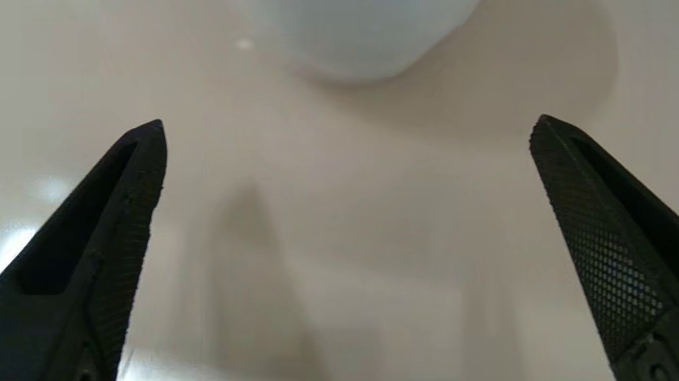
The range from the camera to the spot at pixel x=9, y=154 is 0.167m.
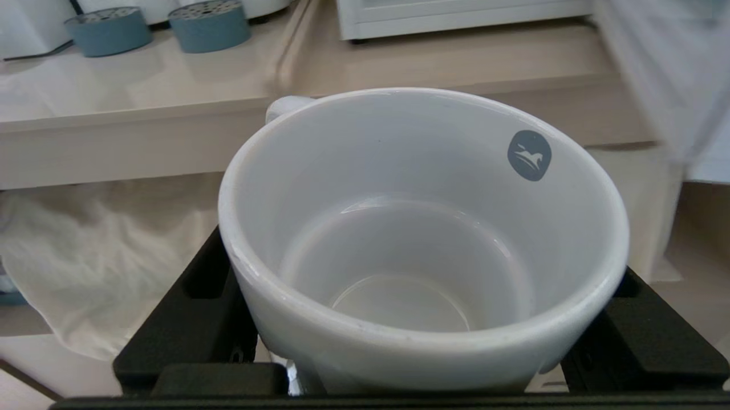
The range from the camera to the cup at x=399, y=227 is 0.132m.
